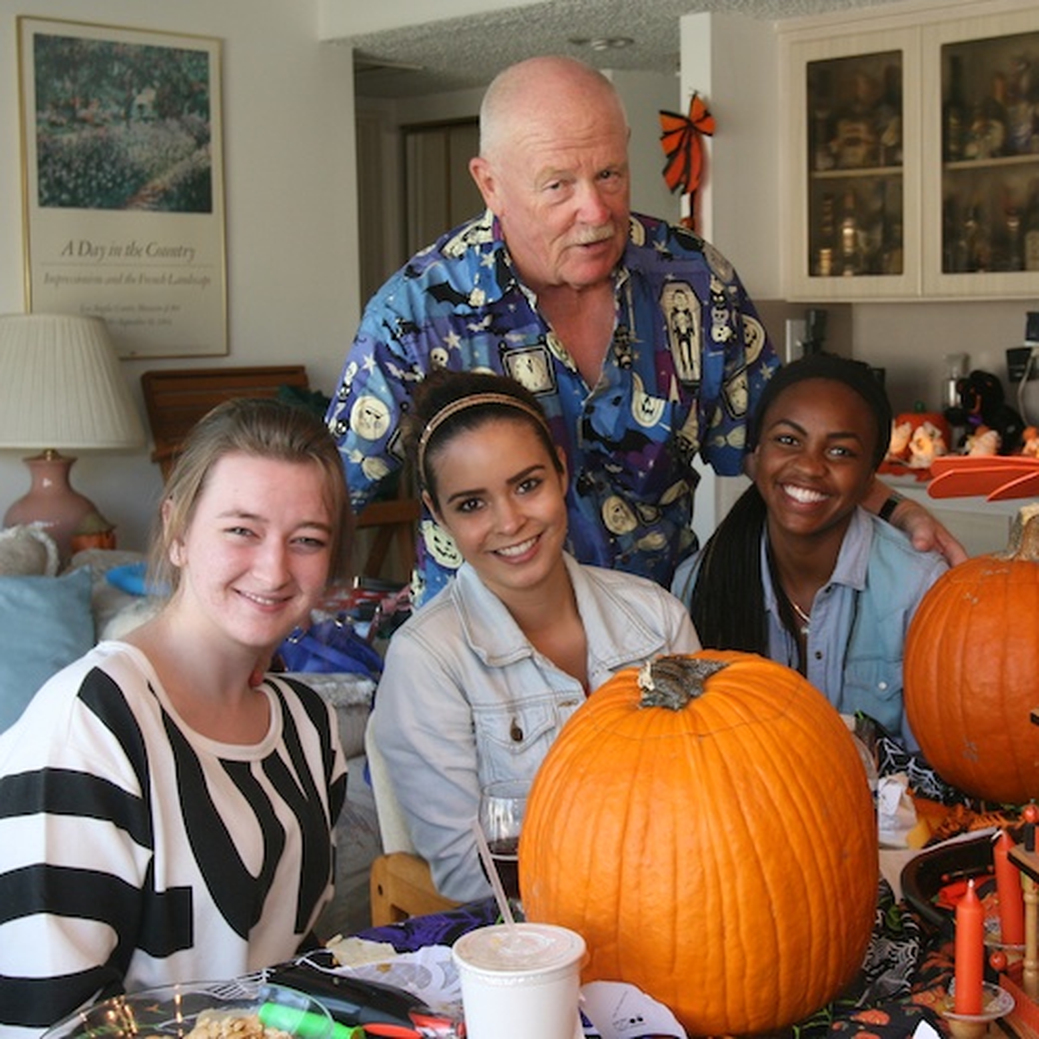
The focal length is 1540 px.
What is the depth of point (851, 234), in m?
5.289
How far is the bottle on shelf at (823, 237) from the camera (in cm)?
536.7
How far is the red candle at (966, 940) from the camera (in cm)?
111.2
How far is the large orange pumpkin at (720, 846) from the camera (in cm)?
121.0
